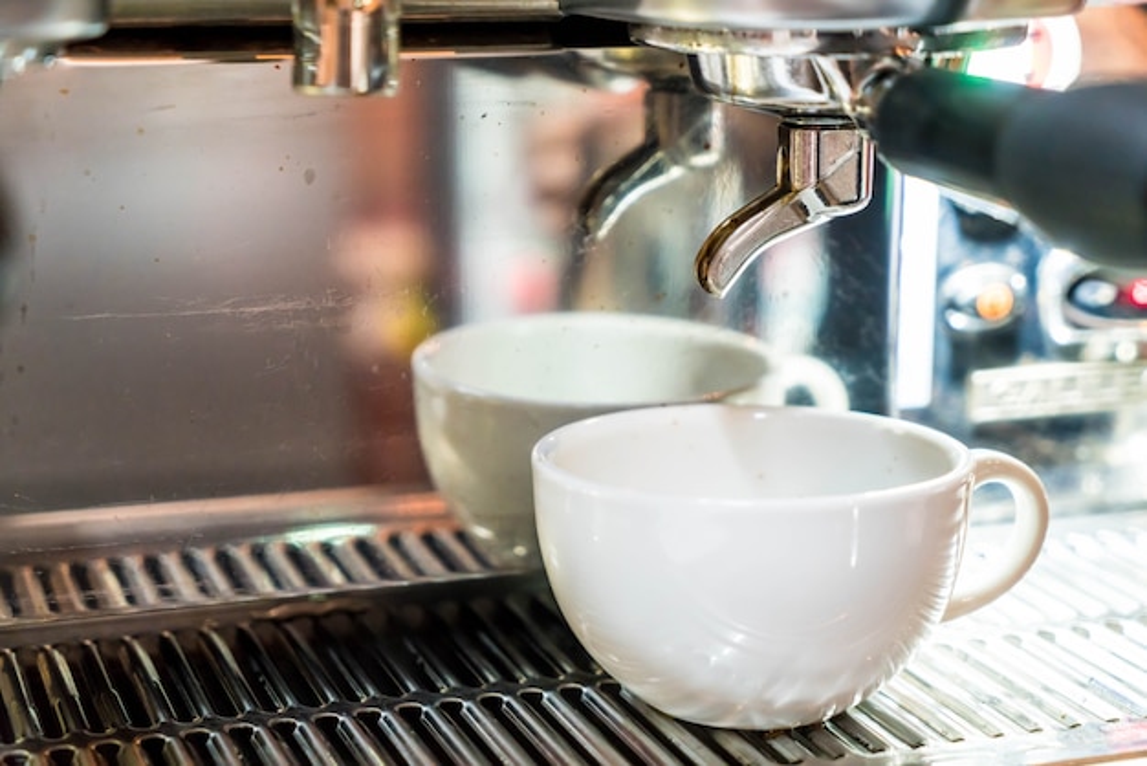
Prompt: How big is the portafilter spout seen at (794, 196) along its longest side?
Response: approximately 0.049 m

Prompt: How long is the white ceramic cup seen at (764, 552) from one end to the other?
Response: approximately 0.106 m

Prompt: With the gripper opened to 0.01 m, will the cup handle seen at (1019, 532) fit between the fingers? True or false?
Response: false

